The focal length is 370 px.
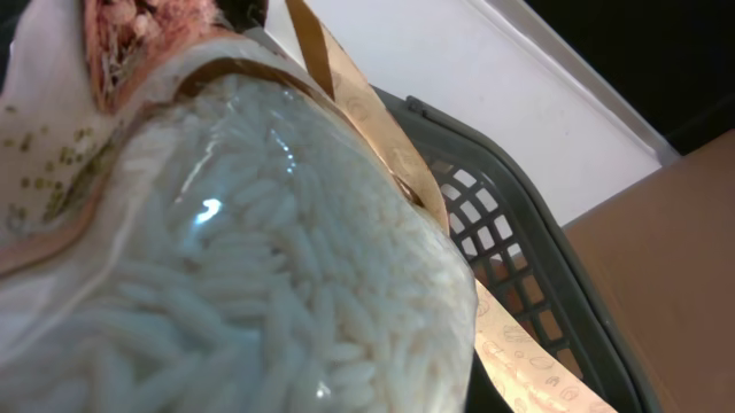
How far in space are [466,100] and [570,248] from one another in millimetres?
197

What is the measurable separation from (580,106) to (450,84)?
20.3 centimetres

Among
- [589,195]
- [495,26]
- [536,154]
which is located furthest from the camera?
[589,195]

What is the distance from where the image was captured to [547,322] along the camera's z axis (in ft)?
1.103

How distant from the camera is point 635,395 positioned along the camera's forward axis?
0.277 m

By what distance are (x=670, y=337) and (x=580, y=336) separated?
431 mm

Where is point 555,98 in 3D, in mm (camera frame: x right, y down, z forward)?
(229, -134, 459)

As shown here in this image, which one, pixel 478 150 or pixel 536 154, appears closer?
pixel 478 150

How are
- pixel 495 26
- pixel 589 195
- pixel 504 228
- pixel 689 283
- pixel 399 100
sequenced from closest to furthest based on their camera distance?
pixel 399 100
pixel 495 26
pixel 504 228
pixel 689 283
pixel 589 195

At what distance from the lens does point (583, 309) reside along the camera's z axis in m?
0.313

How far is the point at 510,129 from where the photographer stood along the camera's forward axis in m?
0.488

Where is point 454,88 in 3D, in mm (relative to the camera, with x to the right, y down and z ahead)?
(93, -130, 412)

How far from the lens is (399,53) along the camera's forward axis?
360mm

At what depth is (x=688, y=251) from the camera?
596 millimetres

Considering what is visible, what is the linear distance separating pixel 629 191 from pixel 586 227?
101 mm

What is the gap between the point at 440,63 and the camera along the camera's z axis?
1.250ft

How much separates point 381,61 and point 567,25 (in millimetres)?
230

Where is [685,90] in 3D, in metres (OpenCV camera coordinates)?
(0.465, -0.172, 0.545)

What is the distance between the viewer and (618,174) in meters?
0.647

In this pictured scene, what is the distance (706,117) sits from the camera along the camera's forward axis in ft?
1.897

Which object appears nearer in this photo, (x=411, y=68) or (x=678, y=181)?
(x=411, y=68)

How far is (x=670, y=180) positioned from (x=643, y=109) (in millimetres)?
158
